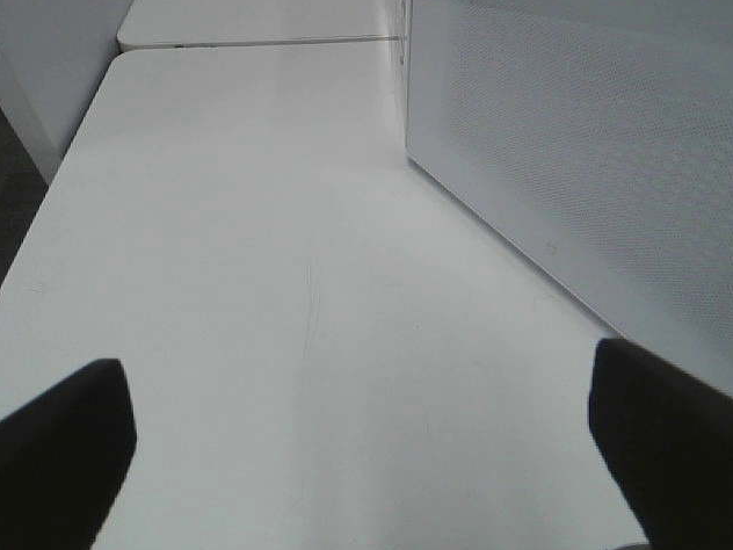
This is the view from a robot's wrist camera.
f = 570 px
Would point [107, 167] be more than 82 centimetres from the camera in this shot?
No
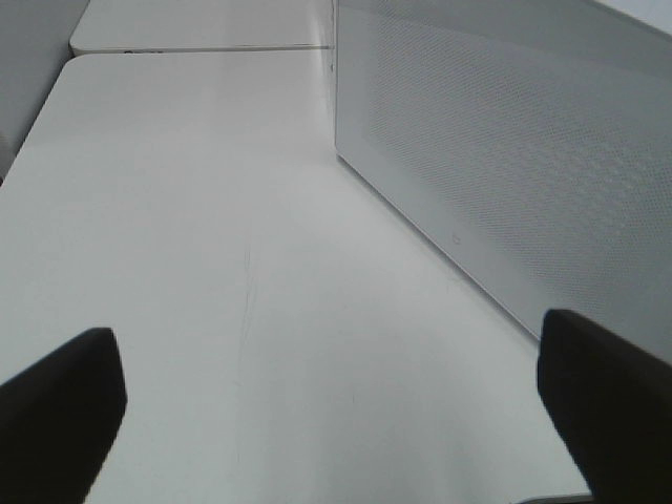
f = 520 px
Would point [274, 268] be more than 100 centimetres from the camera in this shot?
No
